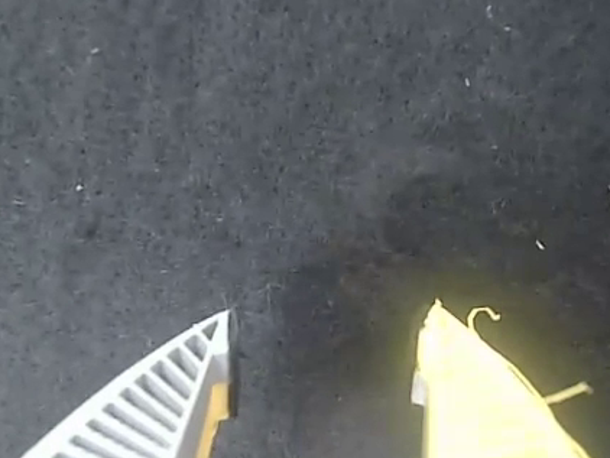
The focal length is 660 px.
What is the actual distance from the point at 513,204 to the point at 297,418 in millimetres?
64

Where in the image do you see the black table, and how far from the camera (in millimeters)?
[143, 75], 133 millimeters

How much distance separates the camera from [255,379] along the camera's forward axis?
0.14 m

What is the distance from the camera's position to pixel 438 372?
0.354 feet

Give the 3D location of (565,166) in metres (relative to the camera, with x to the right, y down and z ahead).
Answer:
(0.052, -0.012, 0.133)

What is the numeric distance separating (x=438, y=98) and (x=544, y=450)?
0.232 ft

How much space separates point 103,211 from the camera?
0.448 ft

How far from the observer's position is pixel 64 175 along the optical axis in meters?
0.14

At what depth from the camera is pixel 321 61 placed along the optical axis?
5.19 inches

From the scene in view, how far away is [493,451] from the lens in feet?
0.29

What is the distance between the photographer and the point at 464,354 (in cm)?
11.1

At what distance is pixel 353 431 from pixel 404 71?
0.249 ft

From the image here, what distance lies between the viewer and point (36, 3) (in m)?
0.13

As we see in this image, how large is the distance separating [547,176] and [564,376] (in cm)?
4.2

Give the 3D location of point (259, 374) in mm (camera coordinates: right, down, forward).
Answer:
(-10, 31, 140)
